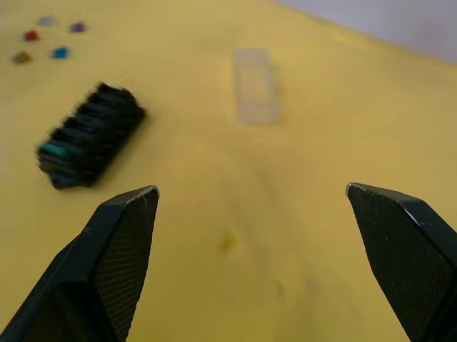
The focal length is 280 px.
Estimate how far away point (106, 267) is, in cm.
6.1
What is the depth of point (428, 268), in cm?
6.2
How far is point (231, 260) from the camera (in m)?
0.19
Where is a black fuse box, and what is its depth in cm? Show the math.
Pixel: (80, 149)
Edge pixels: (50, 180), (133, 96)
Size in pixels = √((133 - 50)² + (180 - 96)²) = 118 px
Actual size ≈ 9.6 cm
Distance from the camera = focal length × actual size / size in pixels = 280 × 9.6 / 118 = 22.8 cm
